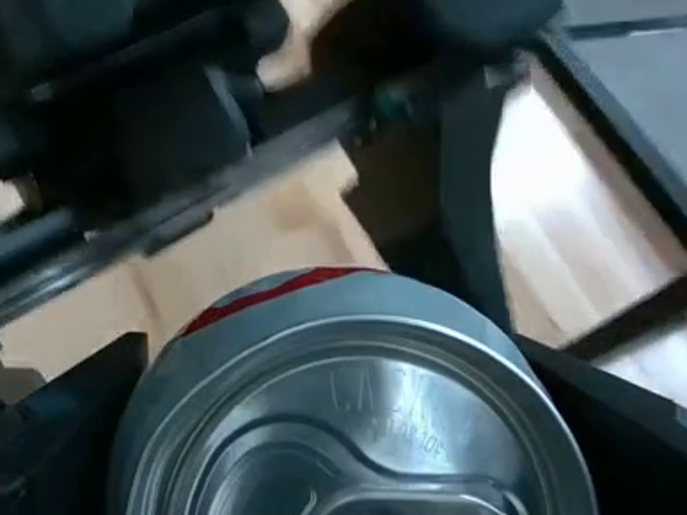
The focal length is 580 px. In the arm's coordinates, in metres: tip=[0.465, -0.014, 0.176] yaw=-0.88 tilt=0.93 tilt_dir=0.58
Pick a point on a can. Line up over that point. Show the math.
Can: pixel (347, 455)
Spot straight below the gripper: (341, 363)
Gap right in the image ≈ -0.008 m
Gap up in the image ≈ -0.026 m
Image right, in the arm's axes = (cos(yaw), sin(yaw)) = (cos(-0.88), sin(-0.88)) = (0.637, -0.771)
Image up, in the arm's axes = (-sin(yaw), cos(yaw)) = (0.771, 0.637)
Move = gap right * image right + gap up * image up = -0.008 * (0.637, -0.771) + (-0.026) * (0.771, 0.637) = (-0.025, -0.010) m
New position = tip + move = (0.465, -0.014) + (-0.025, -0.010) = (0.440, -0.024) m
Length of the move = sqrt((-0.025)^2 + (-0.010)^2) = 0.027 m
Lined up before the move (within 0.02 m)? 0.027 >= 0.02, so no
